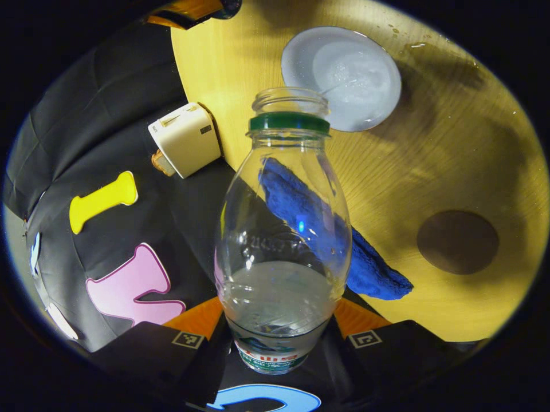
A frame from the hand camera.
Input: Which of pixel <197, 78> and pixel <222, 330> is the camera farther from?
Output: pixel <197, 78>
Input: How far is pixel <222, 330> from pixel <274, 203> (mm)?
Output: 81
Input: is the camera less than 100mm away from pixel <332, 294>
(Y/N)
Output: Y
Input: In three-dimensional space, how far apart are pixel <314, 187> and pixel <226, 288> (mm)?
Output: 64
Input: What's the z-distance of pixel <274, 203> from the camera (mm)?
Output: 68
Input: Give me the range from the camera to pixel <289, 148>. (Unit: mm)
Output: 71
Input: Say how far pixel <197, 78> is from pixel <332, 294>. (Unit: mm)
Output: 532
